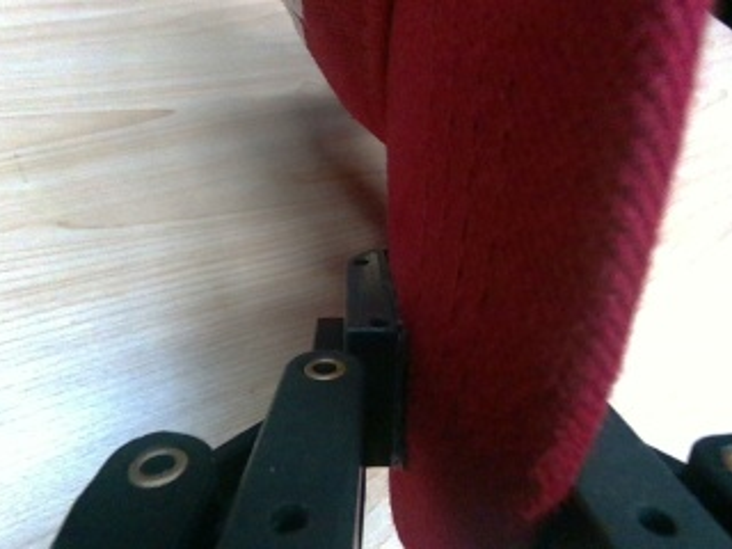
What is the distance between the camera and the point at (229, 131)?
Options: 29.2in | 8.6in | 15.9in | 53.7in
8.6in
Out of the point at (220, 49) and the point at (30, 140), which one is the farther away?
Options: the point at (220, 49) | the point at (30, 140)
the point at (220, 49)
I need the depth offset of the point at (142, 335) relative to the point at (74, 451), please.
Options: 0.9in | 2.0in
0.9in
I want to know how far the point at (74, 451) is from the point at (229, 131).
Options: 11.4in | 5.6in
5.6in
